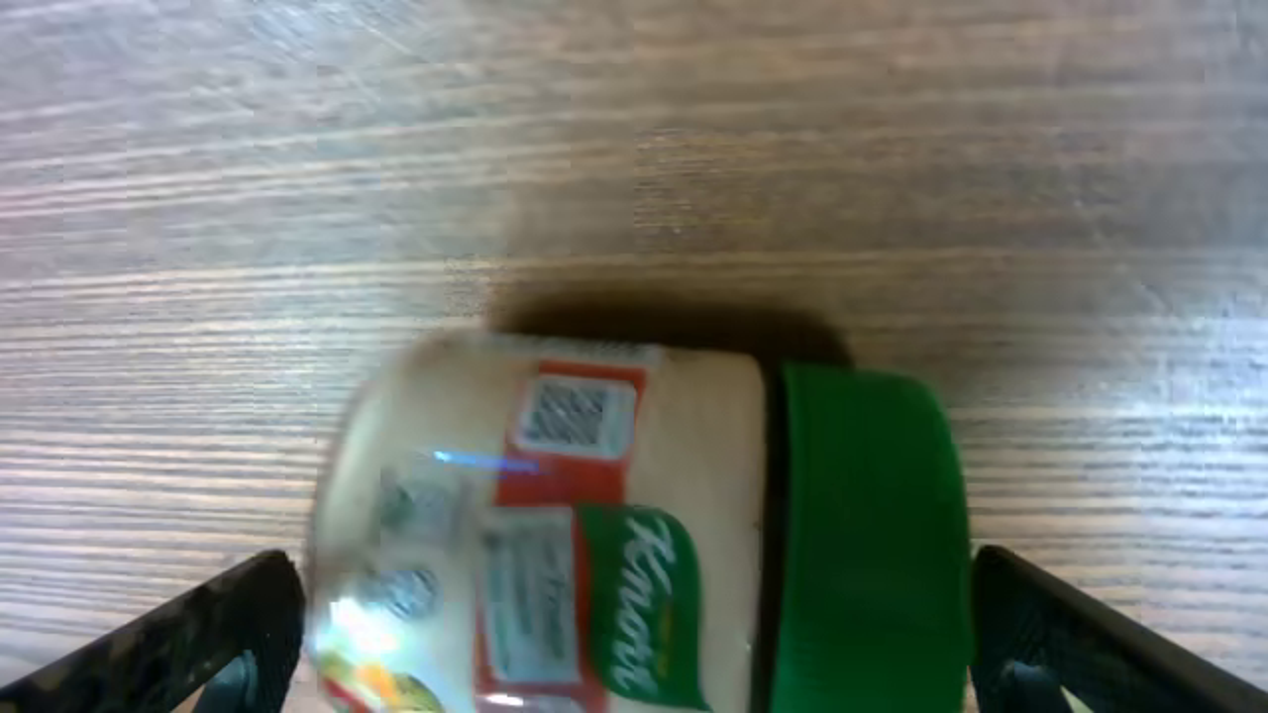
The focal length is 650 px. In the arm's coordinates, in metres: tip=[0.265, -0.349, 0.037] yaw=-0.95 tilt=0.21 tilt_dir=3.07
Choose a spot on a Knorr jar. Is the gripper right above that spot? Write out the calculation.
Knorr jar: at (634, 525)
Going straight down, the gripper lands at: (663, 393)
Error right in the image ≈ 0.001 m
Error up in the image ≈ 0.020 m, after correcting for the viewing angle (in raw pixels, the point is below the landing spot)
Image right, in the arm's axes = (cos(yaw), sin(yaw)) = (cos(-0.95), sin(-0.95)) = (0.582, -0.813)
Image up, in the arm's axes = (-sin(yaw), cos(yaw)) = (0.813, 0.582)
Move = error right × image right + error up × image up = 0.001 × (0.582, -0.813) + 0.020 × (0.813, 0.582) = (0.017, 0.011) m
New position = tip + move = (0.265, -0.349) + (0.017, 0.011) = (0.282, -0.338) m
Length of the move = √(0.017² + 0.011²) = 0.02025 m
Lined up (within 0.02 m)? 0.02025 ≥ 0.02, so no
